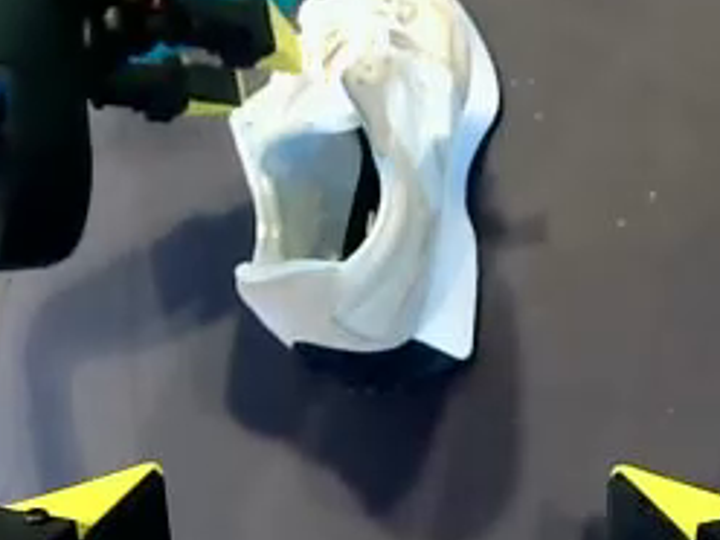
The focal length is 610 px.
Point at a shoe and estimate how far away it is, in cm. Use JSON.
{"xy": [390, 222], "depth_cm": 28.4}
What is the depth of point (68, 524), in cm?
7.3
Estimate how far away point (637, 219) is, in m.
0.292
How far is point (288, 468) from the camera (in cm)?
36.1
